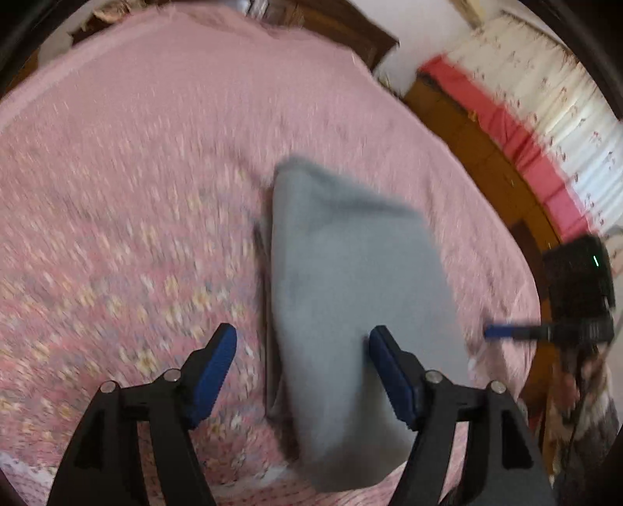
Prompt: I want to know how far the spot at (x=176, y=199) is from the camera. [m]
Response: 0.15 m

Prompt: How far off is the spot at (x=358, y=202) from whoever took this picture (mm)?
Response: 172 mm

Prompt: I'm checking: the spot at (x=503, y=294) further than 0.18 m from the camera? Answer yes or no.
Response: yes

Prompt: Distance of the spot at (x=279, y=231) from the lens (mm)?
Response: 140 mm

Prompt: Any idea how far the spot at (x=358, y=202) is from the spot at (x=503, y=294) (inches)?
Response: 13 in

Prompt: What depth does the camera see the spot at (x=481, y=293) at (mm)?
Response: 251 mm

